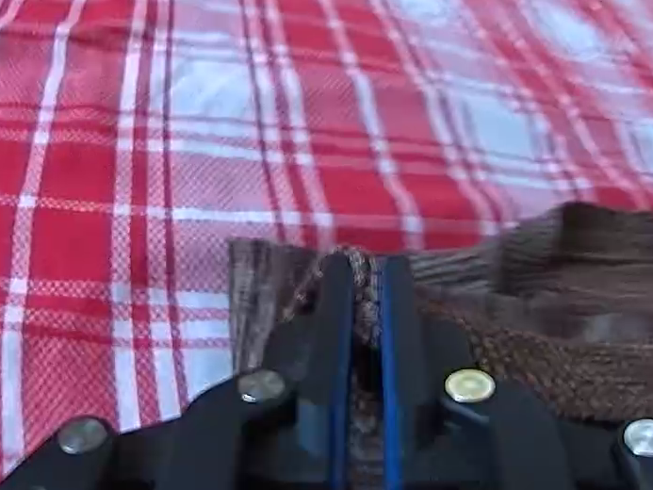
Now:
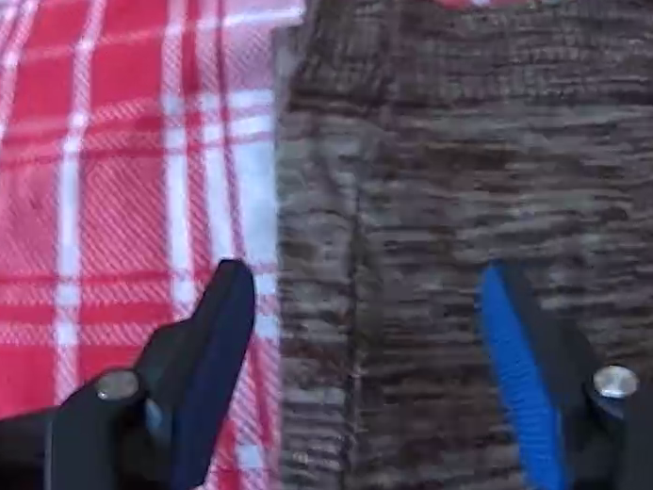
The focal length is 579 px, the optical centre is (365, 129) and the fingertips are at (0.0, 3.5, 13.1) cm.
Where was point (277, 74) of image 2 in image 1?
[234, 287]
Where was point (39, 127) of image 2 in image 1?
out of view
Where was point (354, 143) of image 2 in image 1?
[303, 363]
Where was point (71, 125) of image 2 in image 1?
[10, 290]
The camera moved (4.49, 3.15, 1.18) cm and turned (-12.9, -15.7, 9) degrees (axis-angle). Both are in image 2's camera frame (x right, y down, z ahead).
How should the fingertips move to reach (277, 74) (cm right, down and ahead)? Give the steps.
In image 1: (234, 287)
Lens distortion: small
Corrected for the turn = (234, 287) rotated by (12.9, 15.7, -9) degrees = (411, 156)
Shift in x = 411 - 277 = 134 px
Pixels from centre = 411 - 365 = 46 px
Depth = (focal length · move right - pixels from centre · move ahead) / shift = (579 · 4.49 - 46 · 1.18) / 134 = (2599.71 - 54.28) / 134 = 2545.43 / 134 = 19.0 cm
Right of the camera = (x - centre x) · depth / focal length = (277 - 365) · 19.0 / 579 = -2.9 cm
Down from the camera = (y - centre y) · depth / focal length = (74 - 129) · 19.0 / 579 = -1.8 cm
Offset = (right, down, depth) - fingertips = (-2.9, -1.8, 19.0) - (0.0, 3.5, 13.1) = (-2.9, -5.3, 5.9) cm
Between the fingers? no
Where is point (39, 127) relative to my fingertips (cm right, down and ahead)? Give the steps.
In image 1: out of view, so can't triangulate
Depth by eye ≈ 20.3 cm
Right of the camera ≈ -12.9 cm
Down from the camera ≈ -0.1 cm
Offset = (right, down, depth) - fingertips = (-12.9, -0.1, 20.3) - (0.0, 3.5, 13.1) = (-12.9, -3.6, 7.2) cm
Between the fingers? no
